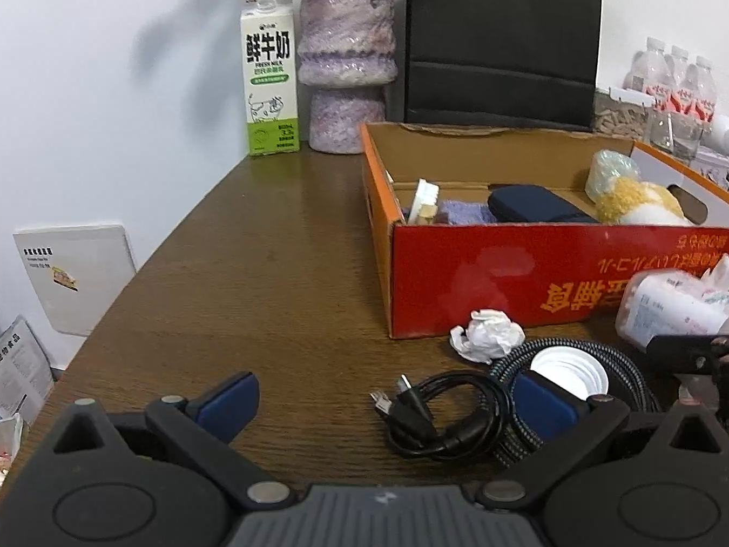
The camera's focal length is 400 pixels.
When resizing the outline of the tissue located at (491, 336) to match the milk carton located at (266, 19), would a scale factor above 1 be an error?
no
Looking from the bottom of the picture upward, is the tissue seen later than the purple vase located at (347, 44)?
no
Centered and lined up on top of the milk carton located at (266, 19), would the tissue extend past both ends of it?
no
Would moving the gripper leftward in the image take it from the tissue toward the purple vase?
yes
If the robot collected items in top-down order as shown in the photo, which of the tissue or the purple vase would be collected earlier?
the purple vase
Relative to the tissue, does the purple vase belong to the foreground or the background of the shot?
the background
